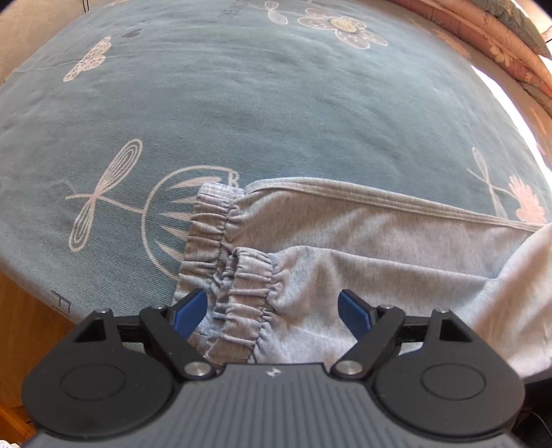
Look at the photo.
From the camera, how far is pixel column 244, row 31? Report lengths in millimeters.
approx. 328 millimeters

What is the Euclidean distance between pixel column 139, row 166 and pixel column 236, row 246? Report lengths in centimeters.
approx. 13.2 centimeters

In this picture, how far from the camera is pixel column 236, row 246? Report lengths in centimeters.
approx. 19.4 centimeters

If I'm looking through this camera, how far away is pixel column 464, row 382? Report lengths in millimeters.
approx. 43 millimeters

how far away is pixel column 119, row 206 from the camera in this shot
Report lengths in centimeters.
approx. 20.9 centimeters

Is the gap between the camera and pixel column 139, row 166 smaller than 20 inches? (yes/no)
yes

